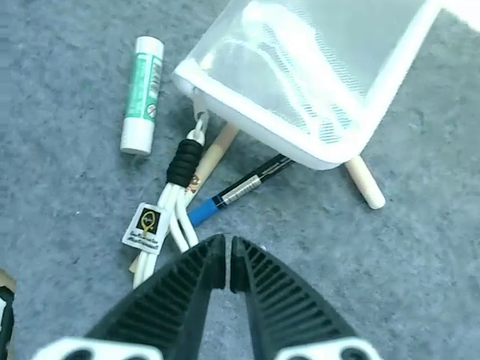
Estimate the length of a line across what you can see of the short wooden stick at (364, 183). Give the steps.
Actual size ≈ 1.2 cm
Edge pixels: (358, 188), (373, 179)
Apparent size = √((373 − 358)² + (188 − 179)²) = 17 px
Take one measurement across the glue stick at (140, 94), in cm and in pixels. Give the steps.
Actual size ≈ 1.8 cm
Edge pixels: (129, 93), (157, 97)
Apparent size = √((157 − 129)² + (97 − 93)²) = 28 px
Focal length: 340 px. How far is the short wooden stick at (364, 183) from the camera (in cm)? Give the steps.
Distance from the camera = focal length × actual size ÷ apparent size = 340 × 1.2 ÷ 17 = 24.0 cm
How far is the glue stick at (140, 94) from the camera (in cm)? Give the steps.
Distance from the camera = focal length × actual size ÷ apparent size = 340 × 1.8 ÷ 28 = 21.9 cm
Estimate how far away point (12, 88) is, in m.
0.246
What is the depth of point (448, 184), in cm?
24.2
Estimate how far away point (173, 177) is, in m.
0.214
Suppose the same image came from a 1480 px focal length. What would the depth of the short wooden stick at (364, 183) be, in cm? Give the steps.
Distance from the camera = focal length × actual size ÷ apparent size = 1480 × 1.2 ÷ 17 = 104.5 cm
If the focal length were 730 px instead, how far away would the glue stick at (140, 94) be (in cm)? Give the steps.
Distance from the camera = focal length × actual size ÷ apparent size = 730 × 1.8 ÷ 28 = 46.9 cm
